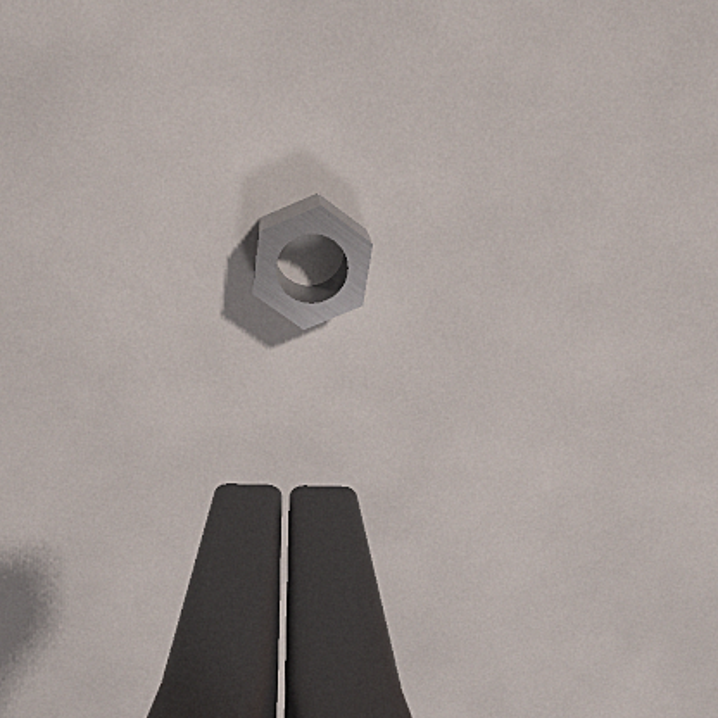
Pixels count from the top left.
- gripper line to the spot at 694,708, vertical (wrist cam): down: 0.143 m
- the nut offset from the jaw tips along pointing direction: 0.106 m
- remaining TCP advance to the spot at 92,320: 0.113 m
